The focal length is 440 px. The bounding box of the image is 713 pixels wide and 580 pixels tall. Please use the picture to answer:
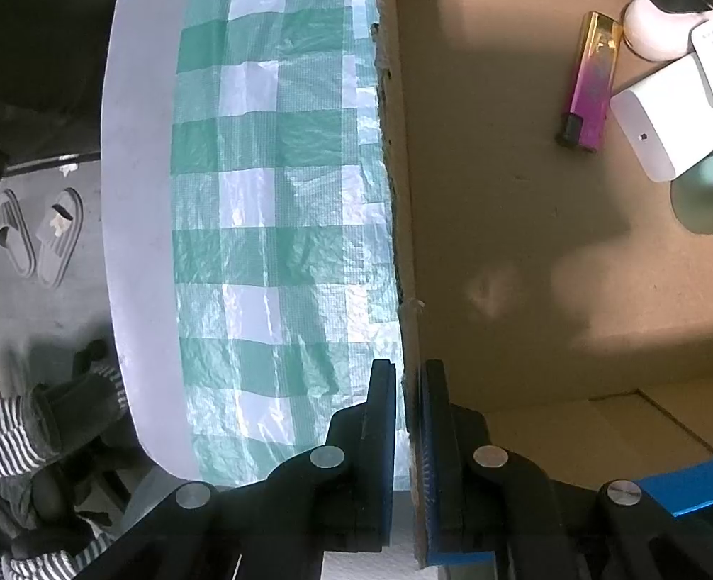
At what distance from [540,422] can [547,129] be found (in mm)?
148

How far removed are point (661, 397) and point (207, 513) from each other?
0.228 metres

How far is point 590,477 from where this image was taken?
144 mm

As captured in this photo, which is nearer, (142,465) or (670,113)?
(670,113)

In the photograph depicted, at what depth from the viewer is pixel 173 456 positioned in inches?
9.85

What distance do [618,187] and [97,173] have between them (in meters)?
1.173

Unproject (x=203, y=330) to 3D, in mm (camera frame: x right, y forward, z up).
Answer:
(-86, 233, -23)

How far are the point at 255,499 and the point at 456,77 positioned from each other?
20.1 cm

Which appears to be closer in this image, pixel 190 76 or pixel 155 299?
pixel 190 76

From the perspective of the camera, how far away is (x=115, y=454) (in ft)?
3.236

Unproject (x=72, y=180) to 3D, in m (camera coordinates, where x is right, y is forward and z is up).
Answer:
(-0.794, 0.990, 0.281)

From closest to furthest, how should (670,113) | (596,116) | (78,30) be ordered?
(670,113)
(596,116)
(78,30)

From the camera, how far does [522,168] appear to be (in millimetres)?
198

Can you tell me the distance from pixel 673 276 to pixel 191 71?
0.970ft

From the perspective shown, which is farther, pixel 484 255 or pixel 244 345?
pixel 244 345

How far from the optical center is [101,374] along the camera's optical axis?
0.902m

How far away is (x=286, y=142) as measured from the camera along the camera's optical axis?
21.1 centimetres

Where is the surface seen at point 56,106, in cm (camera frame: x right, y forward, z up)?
(-48.6, 52.3, 27.4)

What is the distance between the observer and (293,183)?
0.214m

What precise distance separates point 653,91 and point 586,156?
51mm

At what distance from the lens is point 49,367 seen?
110.6 cm

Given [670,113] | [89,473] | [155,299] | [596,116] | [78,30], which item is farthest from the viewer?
[89,473]

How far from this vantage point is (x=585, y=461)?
0.511ft
